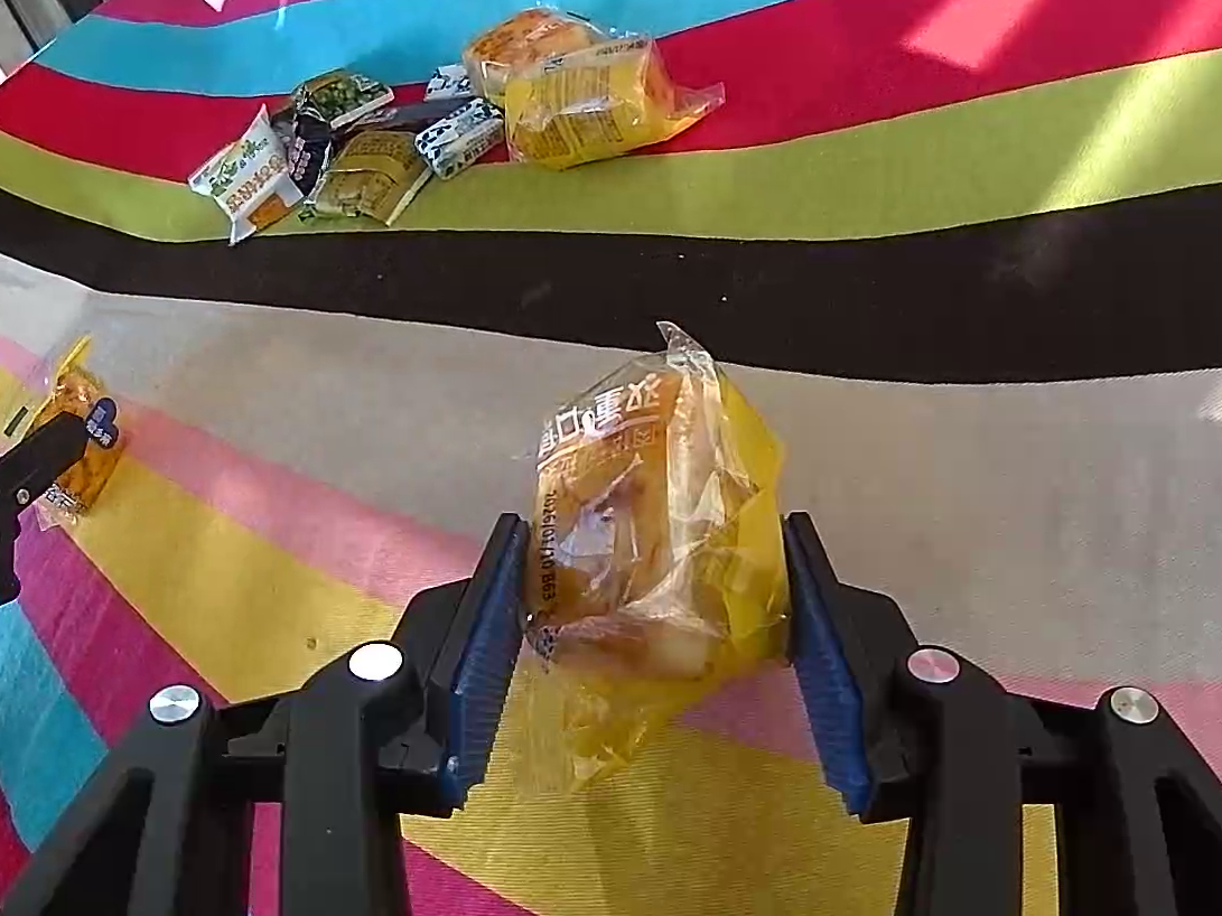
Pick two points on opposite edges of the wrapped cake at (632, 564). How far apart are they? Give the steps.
Real size ≈ 4.0 cm
Edges: (530, 554), (785, 580)
Apparent size = √((785 − 530)² + (580 − 554)²) = 256 px
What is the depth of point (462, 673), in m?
0.076
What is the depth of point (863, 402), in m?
0.146
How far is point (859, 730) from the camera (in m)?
0.068
